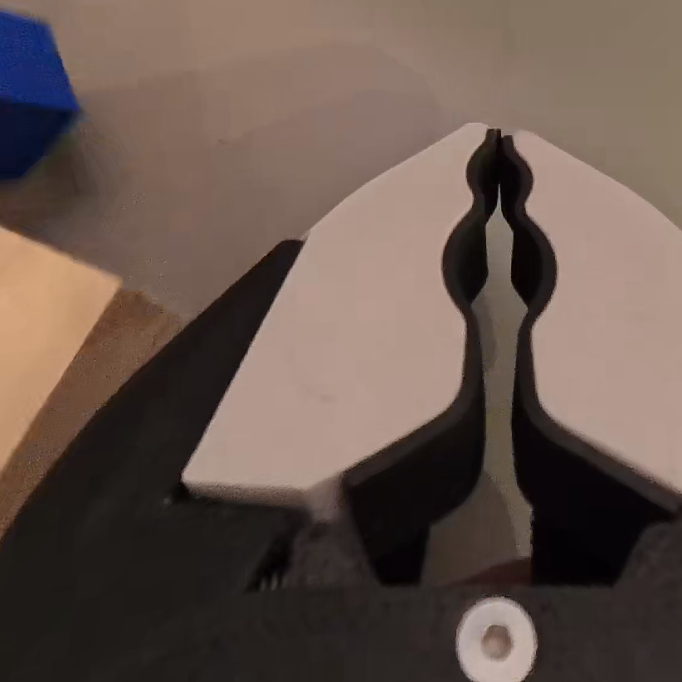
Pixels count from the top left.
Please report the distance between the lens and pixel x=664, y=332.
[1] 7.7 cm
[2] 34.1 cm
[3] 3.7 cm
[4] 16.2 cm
[1]
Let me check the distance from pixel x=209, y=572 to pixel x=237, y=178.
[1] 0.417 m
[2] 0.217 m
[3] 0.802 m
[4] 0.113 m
[4]
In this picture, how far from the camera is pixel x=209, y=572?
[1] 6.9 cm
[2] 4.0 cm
[1]
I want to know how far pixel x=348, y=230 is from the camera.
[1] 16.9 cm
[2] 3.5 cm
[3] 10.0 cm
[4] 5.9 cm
[3]
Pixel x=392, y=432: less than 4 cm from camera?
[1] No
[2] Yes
[1]
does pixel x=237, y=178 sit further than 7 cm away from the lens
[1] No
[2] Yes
[2]
